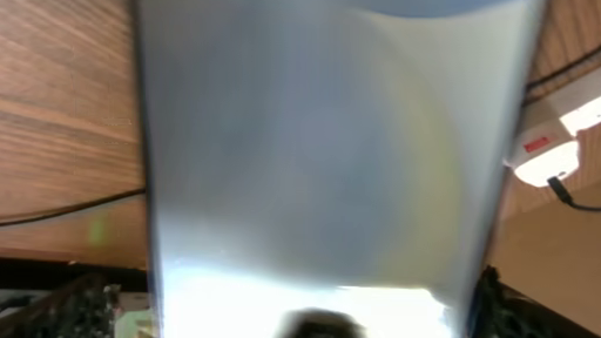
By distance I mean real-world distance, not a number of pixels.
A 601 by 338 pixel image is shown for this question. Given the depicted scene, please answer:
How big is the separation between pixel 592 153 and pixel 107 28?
0.563 m

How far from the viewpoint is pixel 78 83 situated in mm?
189

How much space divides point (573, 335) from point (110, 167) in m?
0.260

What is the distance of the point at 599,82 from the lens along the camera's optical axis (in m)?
0.300

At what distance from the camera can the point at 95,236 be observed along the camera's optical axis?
33.7cm

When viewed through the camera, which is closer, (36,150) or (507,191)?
(36,150)

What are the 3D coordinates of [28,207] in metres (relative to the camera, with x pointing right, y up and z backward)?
(-0.196, -0.027, -0.271)

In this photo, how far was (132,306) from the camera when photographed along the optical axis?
41.4 centimetres

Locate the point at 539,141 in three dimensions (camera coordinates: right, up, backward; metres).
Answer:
(0.192, 0.022, -0.305)

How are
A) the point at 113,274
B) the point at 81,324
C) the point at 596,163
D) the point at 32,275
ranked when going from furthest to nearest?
the point at 596,163, the point at 113,274, the point at 32,275, the point at 81,324

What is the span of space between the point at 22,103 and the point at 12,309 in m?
0.250

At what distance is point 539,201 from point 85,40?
680 millimetres

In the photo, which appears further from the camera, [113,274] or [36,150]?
[113,274]

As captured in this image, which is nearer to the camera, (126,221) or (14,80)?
(14,80)

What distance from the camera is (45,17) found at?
155mm

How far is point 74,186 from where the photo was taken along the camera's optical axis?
26.4 centimetres

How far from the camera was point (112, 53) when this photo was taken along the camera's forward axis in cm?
17.9

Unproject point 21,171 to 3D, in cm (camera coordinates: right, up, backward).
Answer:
(-17.5, -0.2, -23.5)

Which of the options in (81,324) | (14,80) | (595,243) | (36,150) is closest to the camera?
(81,324)

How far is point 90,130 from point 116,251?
19.6 centimetres

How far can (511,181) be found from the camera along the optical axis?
1.668 ft

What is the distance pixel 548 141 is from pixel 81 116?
0.332 metres

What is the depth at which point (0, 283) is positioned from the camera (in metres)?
0.325
